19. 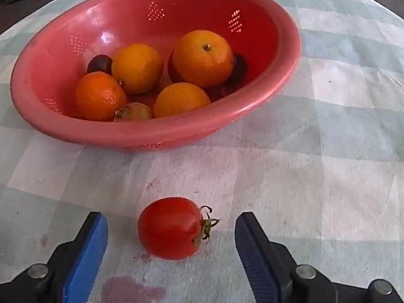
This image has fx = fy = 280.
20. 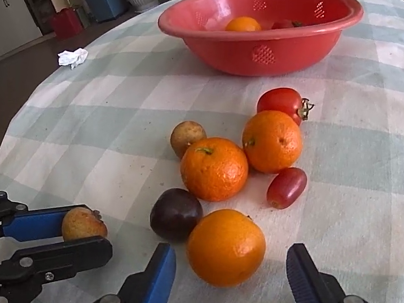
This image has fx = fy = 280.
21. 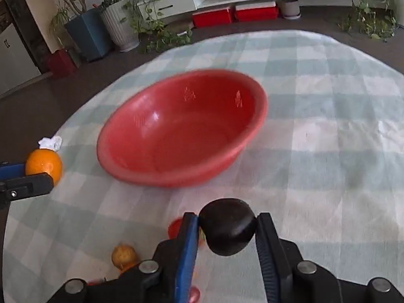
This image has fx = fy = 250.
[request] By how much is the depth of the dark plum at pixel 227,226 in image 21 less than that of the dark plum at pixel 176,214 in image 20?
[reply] 31mm.
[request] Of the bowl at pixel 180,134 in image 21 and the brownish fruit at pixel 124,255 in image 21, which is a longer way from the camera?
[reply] The bowl.
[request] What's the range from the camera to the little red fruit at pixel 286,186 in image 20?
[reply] 148mm.
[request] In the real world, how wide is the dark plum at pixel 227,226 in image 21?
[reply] 27mm.
